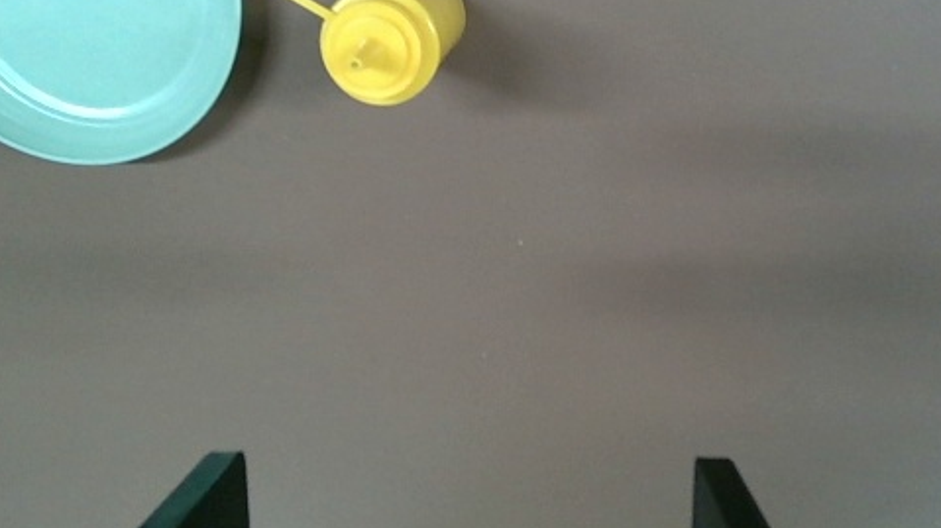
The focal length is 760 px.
Wrist camera up/down from the gripper's centerline toward the mint-green plate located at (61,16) ... up
lens-to-mint-green plate distance (inches) ... 17.0
the mint-green plate side relative to gripper (left/right) ... left
